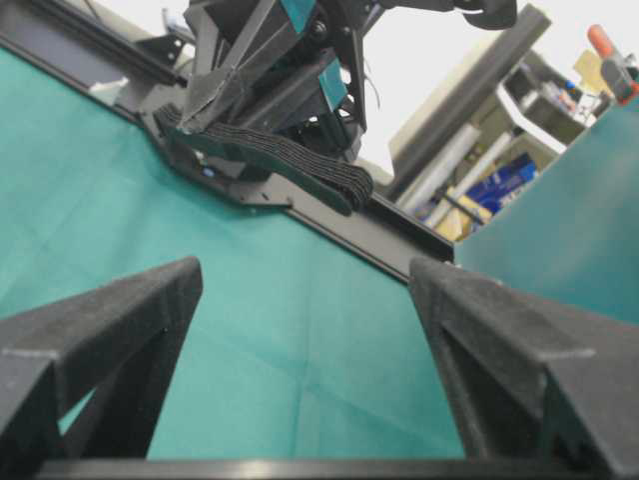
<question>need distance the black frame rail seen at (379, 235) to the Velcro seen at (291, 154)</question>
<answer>70.7 centimetres</answer>
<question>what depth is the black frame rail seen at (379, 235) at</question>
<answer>92.4 centimetres</answer>
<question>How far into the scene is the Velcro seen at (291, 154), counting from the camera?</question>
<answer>22.4 centimetres</answer>
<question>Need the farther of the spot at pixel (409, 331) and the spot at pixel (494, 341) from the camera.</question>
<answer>the spot at pixel (409, 331)</answer>
